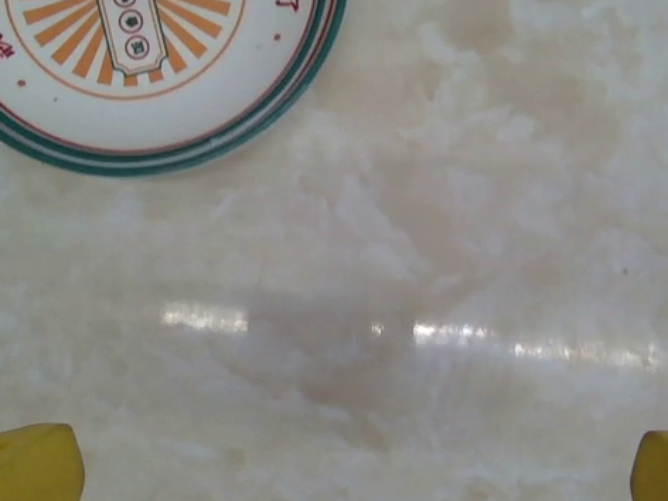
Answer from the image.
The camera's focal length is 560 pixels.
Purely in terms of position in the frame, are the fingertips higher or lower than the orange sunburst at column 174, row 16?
lower

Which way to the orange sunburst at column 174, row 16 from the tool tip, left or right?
left

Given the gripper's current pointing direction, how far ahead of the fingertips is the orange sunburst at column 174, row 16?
approx. 8.5 in

